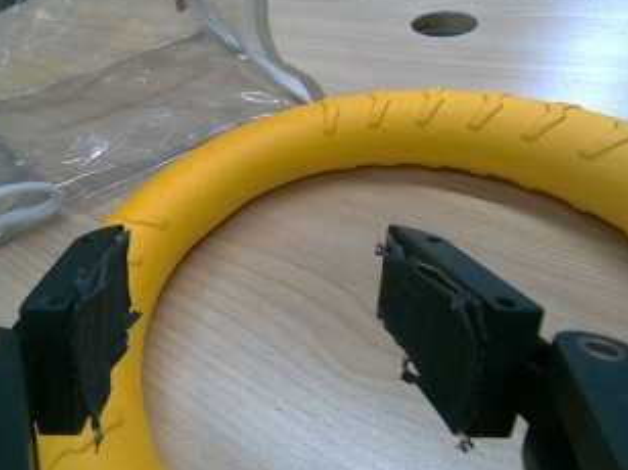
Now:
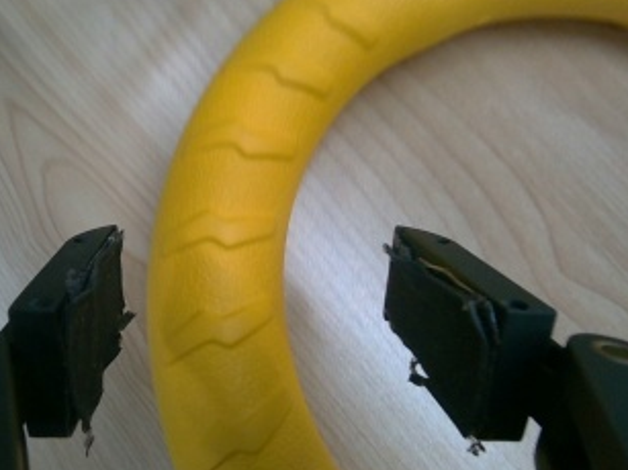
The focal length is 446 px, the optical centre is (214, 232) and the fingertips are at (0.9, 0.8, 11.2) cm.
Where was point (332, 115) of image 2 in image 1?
[168, 270]
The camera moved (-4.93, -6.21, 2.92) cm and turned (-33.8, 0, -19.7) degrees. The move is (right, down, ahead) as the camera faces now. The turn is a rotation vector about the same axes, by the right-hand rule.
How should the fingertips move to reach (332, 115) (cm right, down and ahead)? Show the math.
Match in image 1: (168, 270)
Lens distortion: small
With the camera's turn undone = (168, 270) rotated by (33.8, 0, 19.7) degrees = (200, -31)
Disparity in y = -31 - 115 = -146 px
Pixels from centre = -31 - 232 = -263 px
Depth = (focal length * move down - pixels from centre * move ahead) / disparity = (446 * (-6.21) - (-263) * 2.92) / (-146) = (-2769.66 - (-767.96)) / (-146) = -2001.7 / (-146) = 13.7 cm
Right of the camera = (x - centre x) * depth / focal length = (332 - 214) * 13.7 / 446 = 3.6 cm
Down from the camera = (y - centre y) * depth / focal length = (115 - 232) * 13.7 / 446 = -3.6 cm
Offset = (right, down, depth) - fingertips = (3.6, -3.6, 13.7) - (0.9, 0.8, 11.2) = (2.7, -4.4, 2.5) cm
If I closed now, would that point be between the fingertips? no
